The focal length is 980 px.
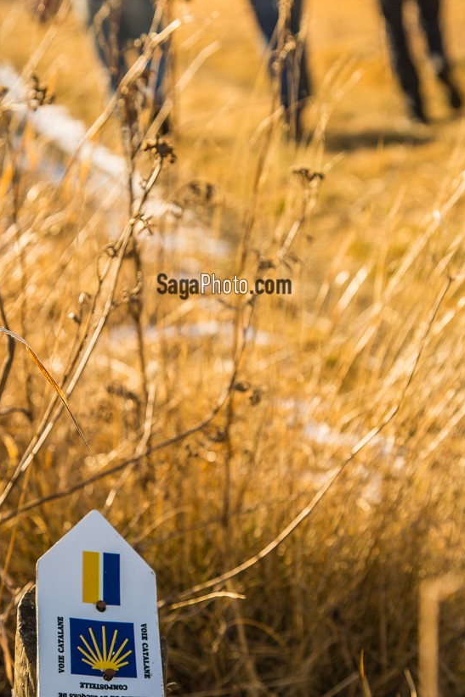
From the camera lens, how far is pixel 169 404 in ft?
6.63

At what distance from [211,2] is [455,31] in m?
7.43

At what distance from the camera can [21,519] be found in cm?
199

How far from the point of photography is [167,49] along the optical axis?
182cm

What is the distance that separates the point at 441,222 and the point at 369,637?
35.3 inches

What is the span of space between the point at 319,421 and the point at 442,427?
268 mm

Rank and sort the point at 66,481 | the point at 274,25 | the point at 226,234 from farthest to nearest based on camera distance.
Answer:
the point at 274,25 > the point at 226,234 > the point at 66,481

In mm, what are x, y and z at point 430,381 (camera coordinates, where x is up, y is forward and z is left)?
(-66, 1983, -397)

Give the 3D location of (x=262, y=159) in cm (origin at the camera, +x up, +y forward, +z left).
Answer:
(35, 180, -6)

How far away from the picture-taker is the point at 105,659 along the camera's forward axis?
112cm

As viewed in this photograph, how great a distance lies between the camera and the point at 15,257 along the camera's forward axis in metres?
2.01

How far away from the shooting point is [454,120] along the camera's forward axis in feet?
22.3

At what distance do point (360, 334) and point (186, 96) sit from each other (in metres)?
7.04

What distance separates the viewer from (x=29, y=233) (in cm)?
198

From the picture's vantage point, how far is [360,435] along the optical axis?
2104 mm

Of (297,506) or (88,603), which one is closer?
(88,603)

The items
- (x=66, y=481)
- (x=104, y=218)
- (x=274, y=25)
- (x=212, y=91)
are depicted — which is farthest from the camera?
(x=212, y=91)

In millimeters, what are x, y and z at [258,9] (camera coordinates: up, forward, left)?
(2275, 6475, -177)

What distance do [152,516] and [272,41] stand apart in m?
0.98

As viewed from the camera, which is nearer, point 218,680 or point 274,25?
point 218,680

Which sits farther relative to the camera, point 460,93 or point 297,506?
point 460,93

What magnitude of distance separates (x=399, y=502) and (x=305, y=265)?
523 millimetres

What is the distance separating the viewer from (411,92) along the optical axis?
671 centimetres
